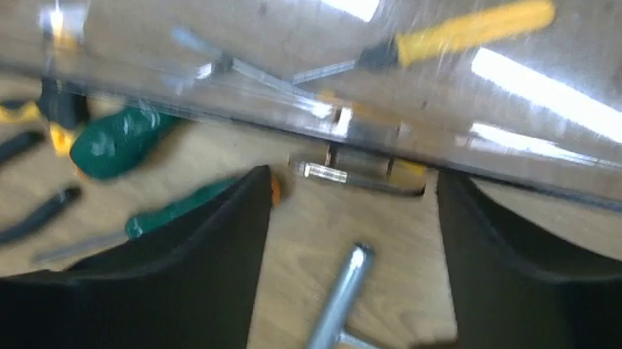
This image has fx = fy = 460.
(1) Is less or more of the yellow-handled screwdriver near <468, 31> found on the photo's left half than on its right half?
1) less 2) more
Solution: 1
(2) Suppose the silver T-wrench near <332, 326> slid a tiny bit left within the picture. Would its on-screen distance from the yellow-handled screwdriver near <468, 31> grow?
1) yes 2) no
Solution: 1
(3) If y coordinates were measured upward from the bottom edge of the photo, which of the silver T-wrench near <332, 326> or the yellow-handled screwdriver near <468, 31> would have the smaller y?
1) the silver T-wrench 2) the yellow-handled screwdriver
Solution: 1
